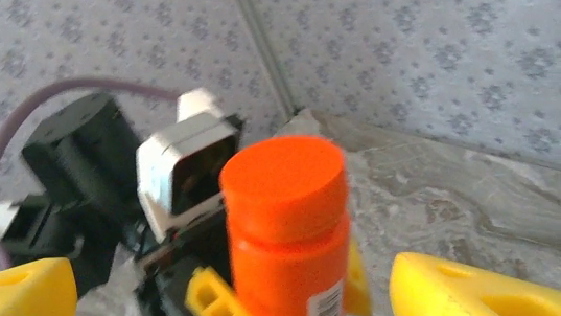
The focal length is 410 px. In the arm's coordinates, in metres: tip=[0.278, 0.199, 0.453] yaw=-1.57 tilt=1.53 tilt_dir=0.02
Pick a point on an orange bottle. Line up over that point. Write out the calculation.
Orange bottle: at (283, 185)
Going straight down, the gripper lands: below the picture
Error right in the picture ~ 0.012 m
Error up in the picture ~ 0.058 m
Picture right, in the arm's axes = (cos(yaw), sin(yaw)) = (cos(-1.57), sin(-1.57)) = (0.001, -1.000)
Picture up, in the arm's axes = (-sin(yaw), cos(yaw)) = (1.000, 0.001)
Move = error right * picture right + error up * picture up = 0.012 * (0.001, -1.000) + 0.058 * (1.000, 0.001) = (0.058, -0.012) m
New position = tip + move = (0.278, 0.199) + (0.058, -0.012) = (0.336, 0.187) m
Length of the move = sqrt(0.058**2 + (-0.012)**2) = 0.059 m
Lined up to begin with (within 0.02 m)? 0.059 >= 0.02, so no
